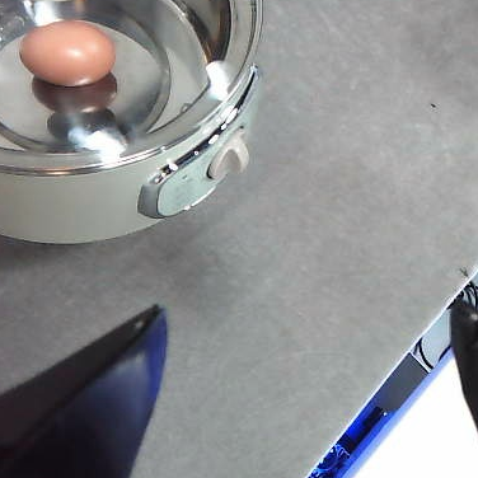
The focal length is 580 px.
> Reply with right or left: which side of the lid at [176, 6] is the egg at [68, 52] on in the image?
left
> Would the robot find the egg at [68, 52] too wide for its fingers, which open to 0.03 metres? Reply YES or NO.
YES
